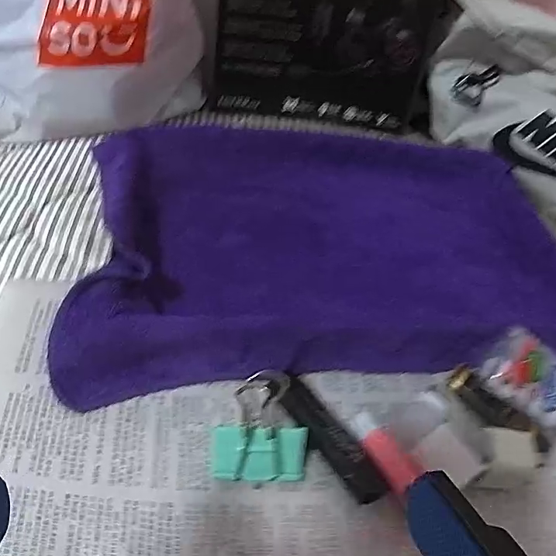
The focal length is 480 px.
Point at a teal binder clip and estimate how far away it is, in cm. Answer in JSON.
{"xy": [249, 452], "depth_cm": 21.4}
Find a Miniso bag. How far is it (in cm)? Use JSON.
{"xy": [77, 36], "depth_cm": 30.1}
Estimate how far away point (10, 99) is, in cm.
35.5
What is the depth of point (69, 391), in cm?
22.7
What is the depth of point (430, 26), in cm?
34.7
